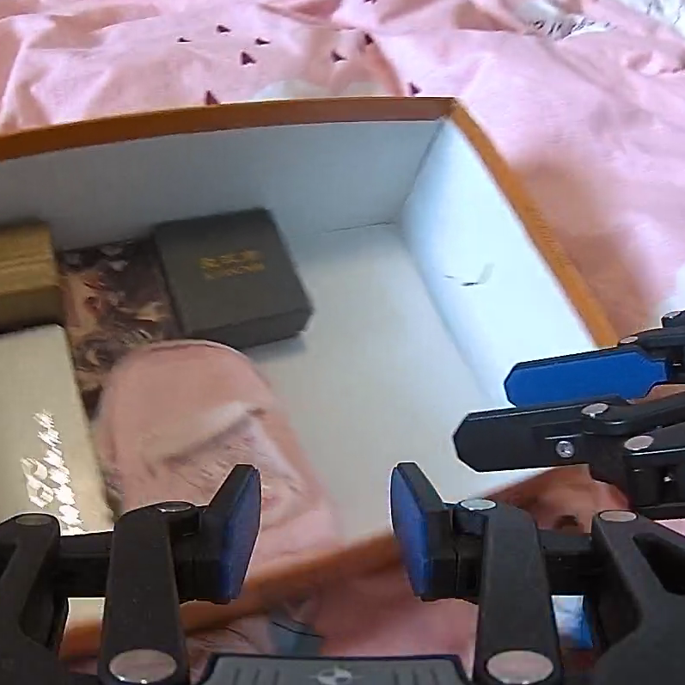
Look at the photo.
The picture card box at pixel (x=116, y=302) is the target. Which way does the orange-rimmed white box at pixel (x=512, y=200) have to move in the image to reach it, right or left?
Left.
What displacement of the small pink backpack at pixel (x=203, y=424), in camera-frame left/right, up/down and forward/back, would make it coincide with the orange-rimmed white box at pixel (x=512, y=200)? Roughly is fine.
6 inches right; 4 inches up; 3 inches forward.
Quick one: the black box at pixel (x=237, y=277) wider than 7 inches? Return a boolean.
False
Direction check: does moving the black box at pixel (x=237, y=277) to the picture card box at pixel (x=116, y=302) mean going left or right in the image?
Left.
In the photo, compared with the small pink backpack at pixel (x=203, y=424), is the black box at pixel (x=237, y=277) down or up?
Up.
